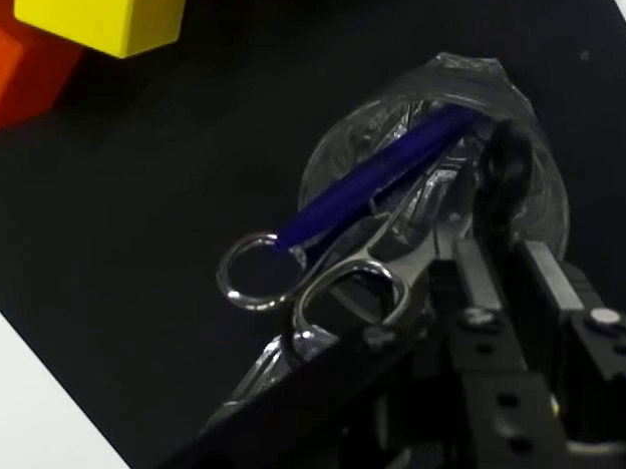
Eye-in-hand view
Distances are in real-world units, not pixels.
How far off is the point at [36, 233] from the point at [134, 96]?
10.8 centimetres.
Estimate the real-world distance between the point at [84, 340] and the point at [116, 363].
2.3 centimetres.
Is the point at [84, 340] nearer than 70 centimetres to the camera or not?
Yes.
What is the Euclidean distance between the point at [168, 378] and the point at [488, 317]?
31.6 centimetres.
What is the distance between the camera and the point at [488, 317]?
12.5 centimetres.
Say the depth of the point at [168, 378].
41.1 centimetres.
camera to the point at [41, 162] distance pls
37.2 centimetres.
